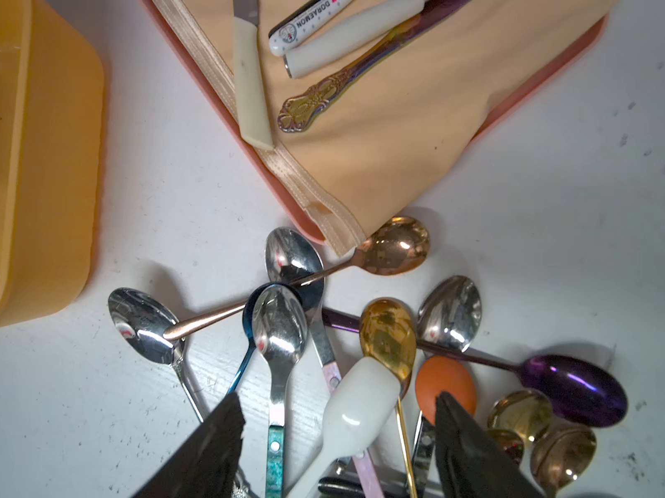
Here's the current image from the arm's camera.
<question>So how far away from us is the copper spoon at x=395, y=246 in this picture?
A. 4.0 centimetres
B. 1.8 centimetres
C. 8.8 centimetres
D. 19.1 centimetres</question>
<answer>D</answer>
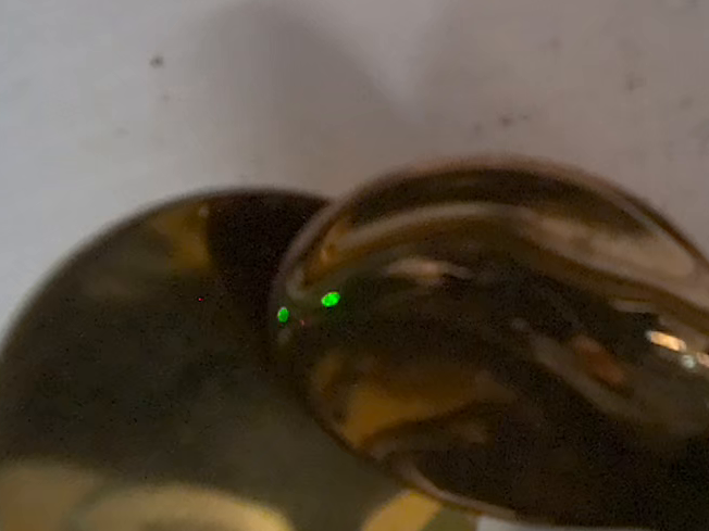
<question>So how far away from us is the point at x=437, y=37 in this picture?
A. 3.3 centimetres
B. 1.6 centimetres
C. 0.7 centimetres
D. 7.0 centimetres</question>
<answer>D</answer>
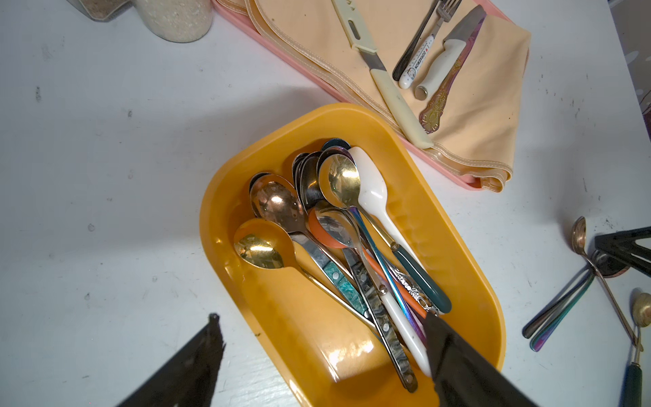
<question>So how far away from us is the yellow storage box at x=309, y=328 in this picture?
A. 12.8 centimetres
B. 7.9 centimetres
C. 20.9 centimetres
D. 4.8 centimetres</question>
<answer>C</answer>
